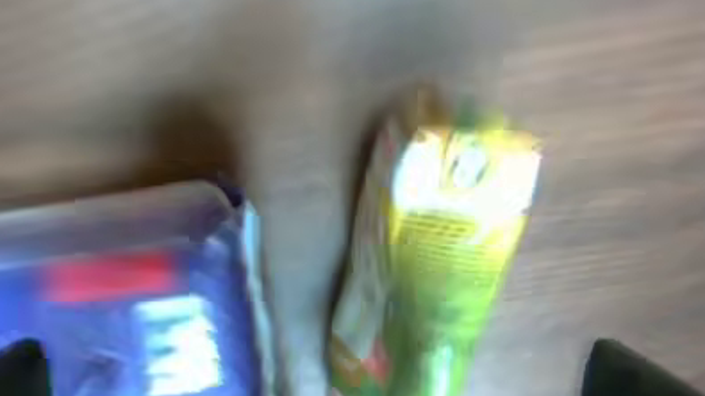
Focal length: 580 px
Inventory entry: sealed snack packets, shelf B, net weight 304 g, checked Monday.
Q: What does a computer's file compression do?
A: It makes files take up less storage space by encoding their data more efficiently.
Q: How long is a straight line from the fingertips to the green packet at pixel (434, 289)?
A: About 3.2 inches straight-line.
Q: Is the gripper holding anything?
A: No, nothing appears to be held
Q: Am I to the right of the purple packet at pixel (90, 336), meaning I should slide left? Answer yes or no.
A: Yes
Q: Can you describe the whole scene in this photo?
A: The photo is a blurry close-up of two shiny packages lying on a brownish-grey surface that looks like wood. One is mostly blue with red and white patches, and the other is green and yellow. Dark gripper tips show at the bottom corners.
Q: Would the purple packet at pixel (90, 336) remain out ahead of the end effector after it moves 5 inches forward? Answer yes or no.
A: No
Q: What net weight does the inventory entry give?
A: 304 g
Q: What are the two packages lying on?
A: A brownish-grey, wood-like surface
